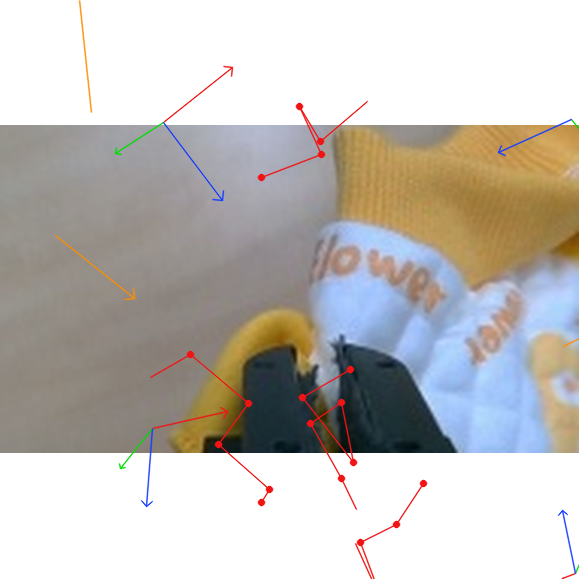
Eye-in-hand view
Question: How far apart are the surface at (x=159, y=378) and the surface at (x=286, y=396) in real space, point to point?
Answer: 12.1 centimeters

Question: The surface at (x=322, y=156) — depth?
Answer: 27.2 centimeters

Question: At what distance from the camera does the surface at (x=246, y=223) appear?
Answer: 24.6 centimeters

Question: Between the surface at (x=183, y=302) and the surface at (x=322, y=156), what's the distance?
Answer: 9.0 centimeters

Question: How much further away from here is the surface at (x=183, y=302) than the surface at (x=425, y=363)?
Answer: 11.4 centimeters

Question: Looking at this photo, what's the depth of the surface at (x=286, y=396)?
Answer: 8.7 centimeters

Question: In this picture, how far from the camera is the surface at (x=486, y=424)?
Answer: 10.9 centimeters

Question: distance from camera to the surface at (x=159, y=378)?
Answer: 20.1 centimeters

